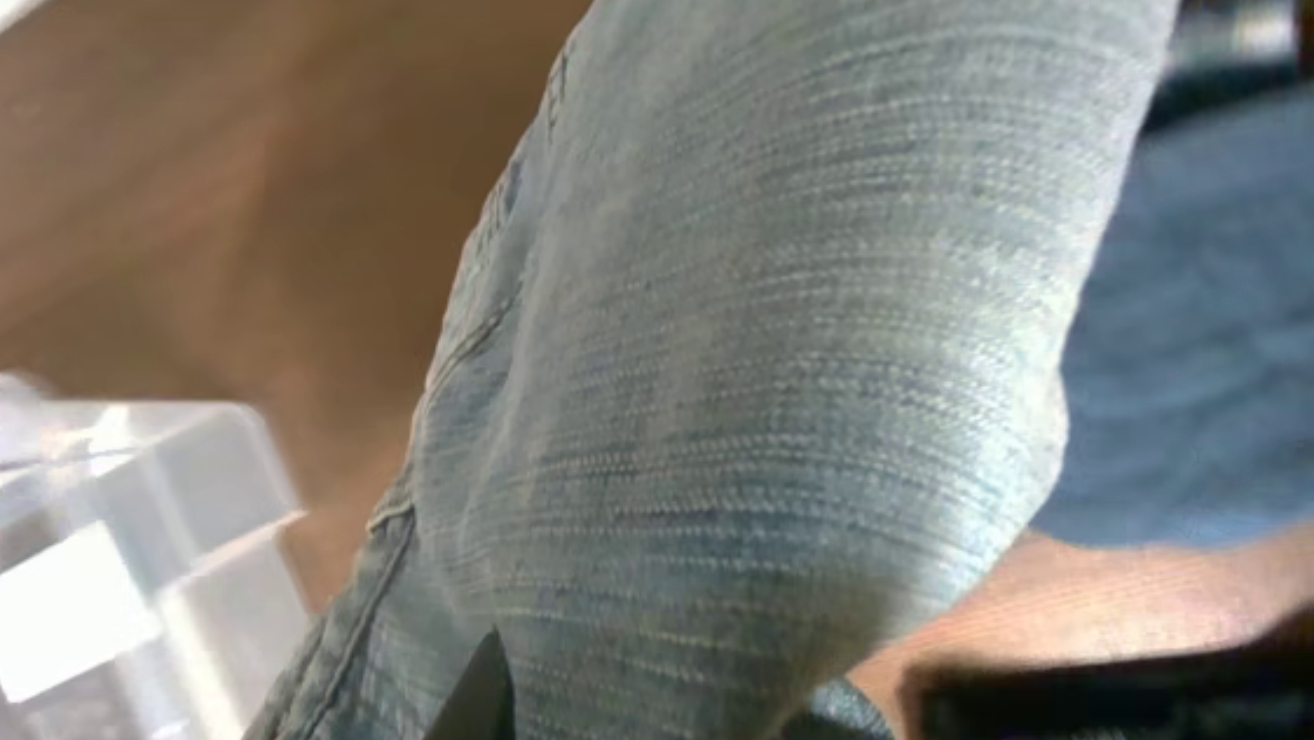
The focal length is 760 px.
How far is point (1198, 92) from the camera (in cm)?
24.8
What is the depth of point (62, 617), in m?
0.43
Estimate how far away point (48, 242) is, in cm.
41.8
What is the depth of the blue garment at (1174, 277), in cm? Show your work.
True span ≈ 13.2 cm
Edges: (1174, 127), (1174, 539)
Span in pixels = 539 - 127 = 412 px
Distance from the camera = focal length · true span / span in pixels = 760 · 13.2 / 412 = 24.3 cm
